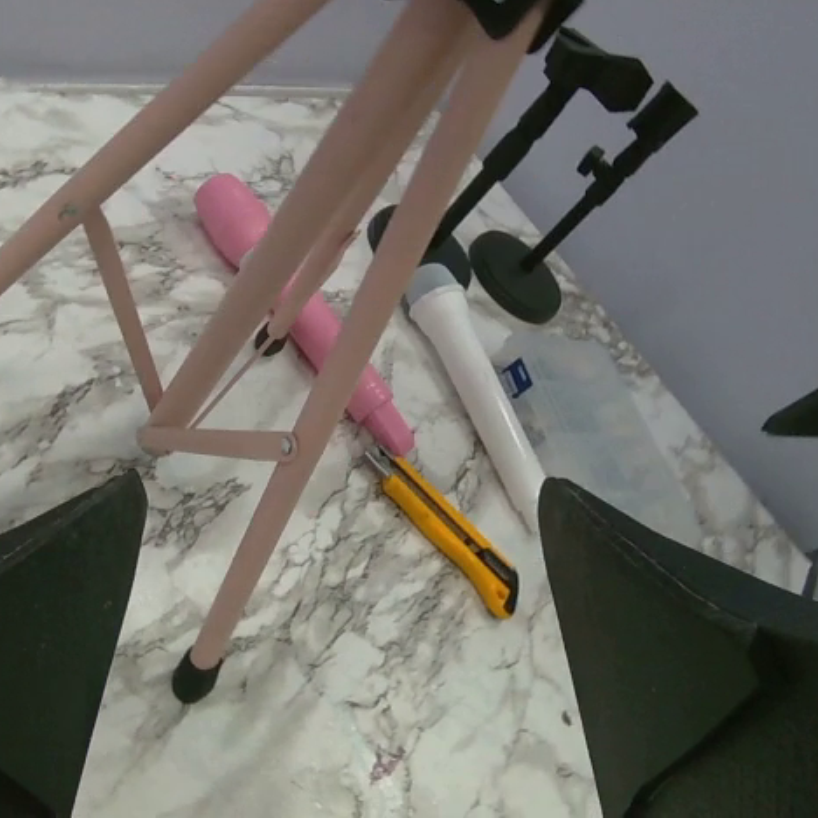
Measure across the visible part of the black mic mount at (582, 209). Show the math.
True size ~ 23.2 cm
Endpoints: (494, 298), (689, 102)
Size in pixels = sqrt((689 - 494)**2 + (298 - 102)**2) = 276 px
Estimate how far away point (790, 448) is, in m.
0.78
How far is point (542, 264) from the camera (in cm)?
73.9
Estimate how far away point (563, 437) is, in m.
0.54
